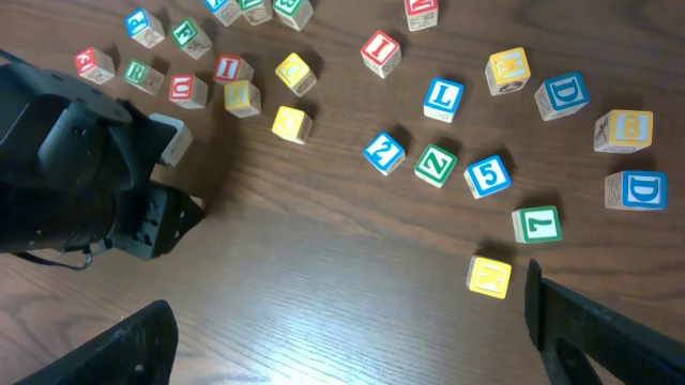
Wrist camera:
Is it necessary for the yellow cube near [488, 276] to move right to become aligned with the motionless gripper? Return a boolean. false
Which direction must the blue-lettered cube near [562, 96] be moved, horizontally, to be centred in the photograph? left
Which is it in the photo: is the blue-lettered cube near [562, 96] up or down from the yellow cube near [488, 276]? up
